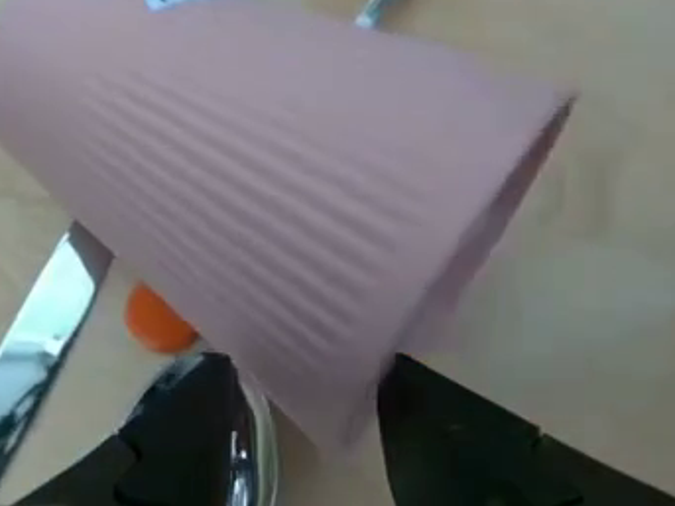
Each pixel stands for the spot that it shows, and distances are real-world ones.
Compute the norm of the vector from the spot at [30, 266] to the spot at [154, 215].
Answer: About 3.4 inches
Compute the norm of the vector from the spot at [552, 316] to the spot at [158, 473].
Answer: About 5.7 inches
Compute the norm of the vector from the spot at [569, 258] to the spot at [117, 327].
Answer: About 5.1 inches
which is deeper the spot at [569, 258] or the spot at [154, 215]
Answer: The spot at [569, 258]
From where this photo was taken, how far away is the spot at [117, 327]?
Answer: About 6.8 inches
